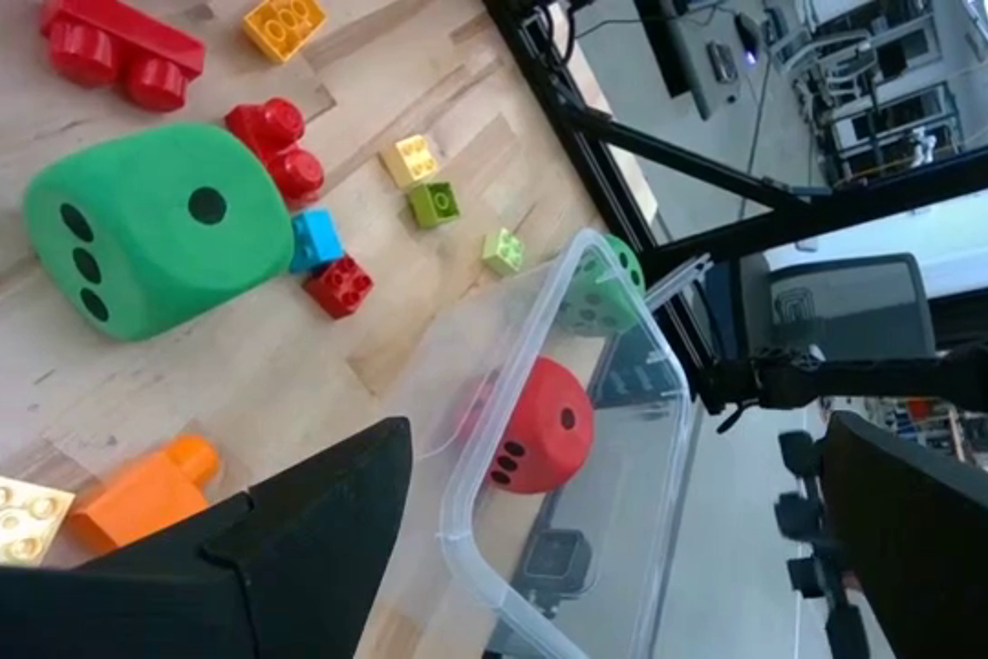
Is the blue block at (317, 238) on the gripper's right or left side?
left
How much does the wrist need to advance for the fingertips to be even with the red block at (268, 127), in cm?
about 27.4 centimetres
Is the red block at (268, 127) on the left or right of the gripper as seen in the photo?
left
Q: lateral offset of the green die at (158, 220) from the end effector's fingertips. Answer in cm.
left by 17.7 centimetres
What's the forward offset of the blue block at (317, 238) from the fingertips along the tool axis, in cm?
about 26.2 centimetres
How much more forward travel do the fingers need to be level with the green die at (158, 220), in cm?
about 14.8 centimetres
